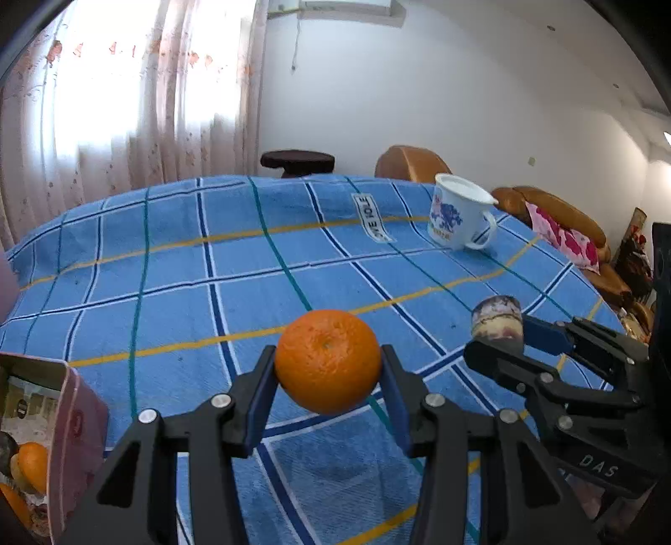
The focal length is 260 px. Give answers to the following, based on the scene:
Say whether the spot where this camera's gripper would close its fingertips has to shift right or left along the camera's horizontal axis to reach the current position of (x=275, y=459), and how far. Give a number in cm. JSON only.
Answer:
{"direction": "left", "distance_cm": 2.9}

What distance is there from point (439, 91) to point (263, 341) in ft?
8.594

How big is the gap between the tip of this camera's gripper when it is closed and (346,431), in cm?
5.4

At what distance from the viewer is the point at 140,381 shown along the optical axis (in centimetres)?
13.5

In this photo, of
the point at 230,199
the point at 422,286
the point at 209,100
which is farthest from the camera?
the point at 209,100

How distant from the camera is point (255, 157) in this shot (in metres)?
2.094

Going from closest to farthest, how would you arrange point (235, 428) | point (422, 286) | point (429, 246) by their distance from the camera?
1. point (235, 428)
2. point (422, 286)
3. point (429, 246)

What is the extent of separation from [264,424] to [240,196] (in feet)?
0.971

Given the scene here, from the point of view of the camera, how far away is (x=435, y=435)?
6.2 cm

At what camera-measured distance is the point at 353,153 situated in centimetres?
217.0

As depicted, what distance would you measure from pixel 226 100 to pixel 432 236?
1939 mm

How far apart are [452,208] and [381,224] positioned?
11.1cm

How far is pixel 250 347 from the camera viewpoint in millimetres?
178

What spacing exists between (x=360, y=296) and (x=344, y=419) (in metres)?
0.124

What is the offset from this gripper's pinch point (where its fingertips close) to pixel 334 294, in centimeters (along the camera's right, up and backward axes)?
(0.6, 2.8, -11.0)

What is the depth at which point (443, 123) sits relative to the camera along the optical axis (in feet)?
6.155

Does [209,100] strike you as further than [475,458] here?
Yes

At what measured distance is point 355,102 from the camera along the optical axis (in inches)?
73.98

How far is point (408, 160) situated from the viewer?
3.952 feet

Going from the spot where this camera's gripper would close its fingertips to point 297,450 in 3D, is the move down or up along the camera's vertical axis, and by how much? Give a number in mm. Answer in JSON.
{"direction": "down", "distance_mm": 59}

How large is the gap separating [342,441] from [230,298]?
15.2 centimetres

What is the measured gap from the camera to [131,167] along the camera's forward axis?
86.8cm

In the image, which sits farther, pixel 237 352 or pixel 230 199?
pixel 230 199

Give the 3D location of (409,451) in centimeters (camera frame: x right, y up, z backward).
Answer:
(2.5, -5.0, -6.3)

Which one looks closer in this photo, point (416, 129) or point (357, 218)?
point (357, 218)

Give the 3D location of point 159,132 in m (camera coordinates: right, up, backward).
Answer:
(-0.850, 0.777, -0.905)

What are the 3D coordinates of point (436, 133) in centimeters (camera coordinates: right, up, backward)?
(102.2, 144.3, -195.4)
